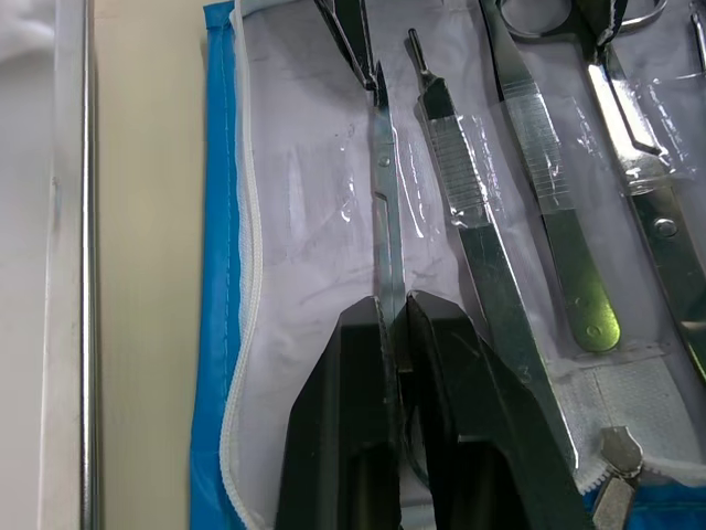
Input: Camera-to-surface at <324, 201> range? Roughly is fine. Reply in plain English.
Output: Estimated at 12 cm.
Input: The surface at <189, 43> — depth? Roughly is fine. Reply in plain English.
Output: 15 cm from the camera.
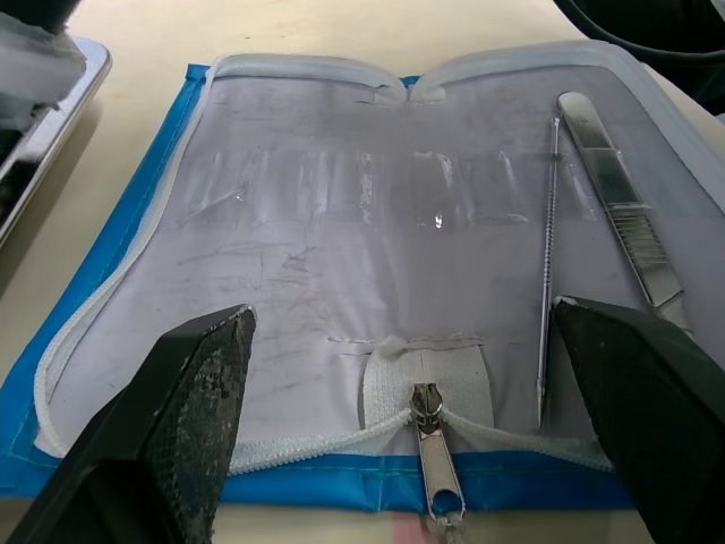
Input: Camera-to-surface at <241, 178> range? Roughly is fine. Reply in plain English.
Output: Estimated at 15 cm.
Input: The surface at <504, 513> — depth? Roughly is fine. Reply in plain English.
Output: 8 cm from the camera.
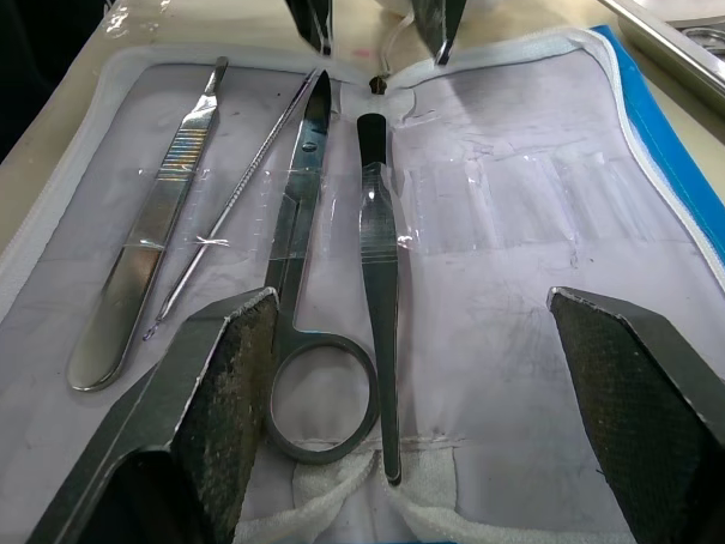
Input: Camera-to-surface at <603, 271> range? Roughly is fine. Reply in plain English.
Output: Estimated at 10 cm.
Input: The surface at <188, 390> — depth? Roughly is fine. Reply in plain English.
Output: 6 cm from the camera.
